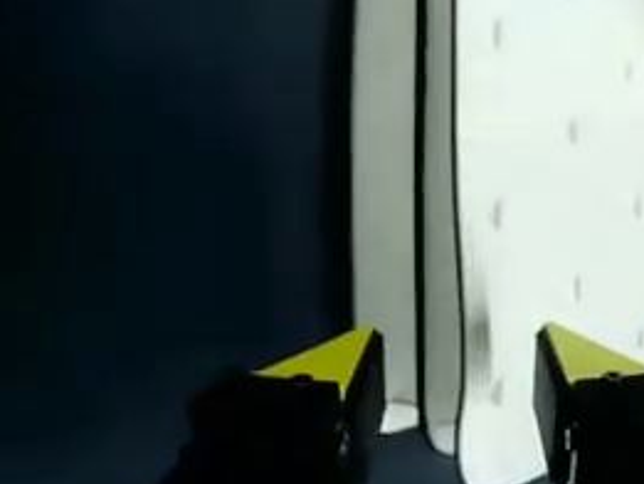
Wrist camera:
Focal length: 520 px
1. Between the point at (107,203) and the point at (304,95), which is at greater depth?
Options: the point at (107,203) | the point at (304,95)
the point at (304,95)
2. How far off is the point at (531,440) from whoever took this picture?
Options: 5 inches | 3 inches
5 inches
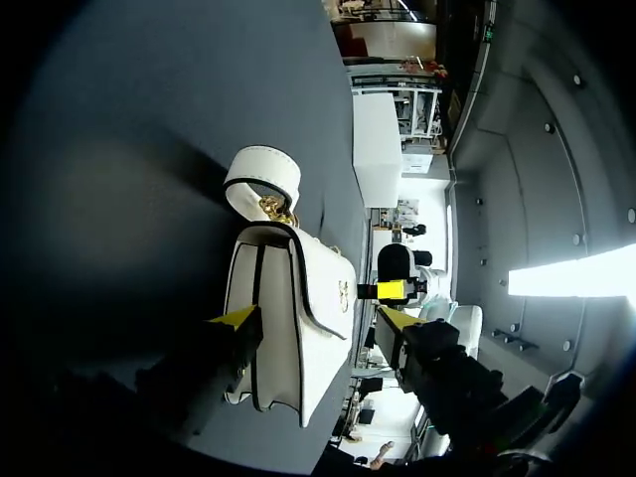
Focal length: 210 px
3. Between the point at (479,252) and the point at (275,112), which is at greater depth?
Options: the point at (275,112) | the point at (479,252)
the point at (479,252)
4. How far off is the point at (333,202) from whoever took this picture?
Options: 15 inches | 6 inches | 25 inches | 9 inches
15 inches
